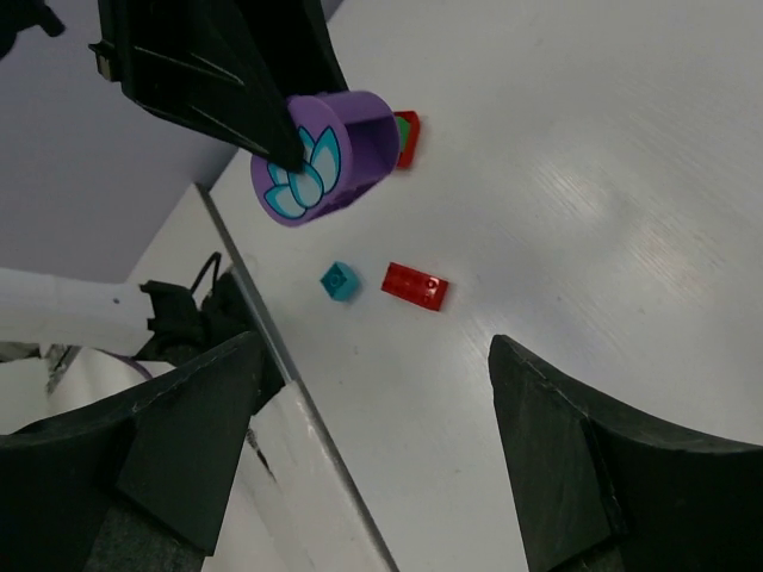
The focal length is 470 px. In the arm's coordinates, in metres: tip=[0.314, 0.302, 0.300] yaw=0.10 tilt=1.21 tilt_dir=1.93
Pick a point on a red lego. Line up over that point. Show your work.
Red lego: pixel (420, 288)
Going straight down, the gripper lands at: (587, 378)
Error right in the image ≈ -0.143 m
Error up in the image ≈ 0.089 m
Image right, in the arm's axes = (cos(yaw), sin(yaw)) = (cos(0.10), sin(0.10)) = (0.995, 0.100)
Image up, in the arm's axes = (-sin(yaw), cos(yaw)) = (-0.100, 0.995)
Move = error right × image right + error up × image up = -0.143 × (0.995, 0.100) + 0.089 × (-0.100, 0.995) = (-0.151, 0.074) m
New position = tip + move = (0.314, 0.302) + (-0.151, 0.074) = (0.163, 0.376) m
Length of the move = √((-0.151)² + 0.074²) = 0.168 m
Already lined up (within 0.02 m)? 0.168 ≥ 0.02, so no
